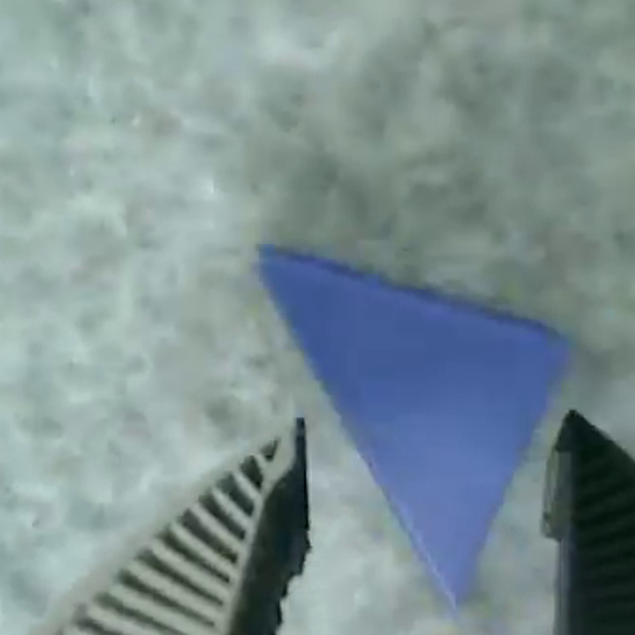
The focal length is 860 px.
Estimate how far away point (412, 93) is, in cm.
10.3
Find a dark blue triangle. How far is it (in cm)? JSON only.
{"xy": [439, 382], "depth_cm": 11.0}
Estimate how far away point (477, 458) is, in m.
0.113
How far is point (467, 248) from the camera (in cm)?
11.2
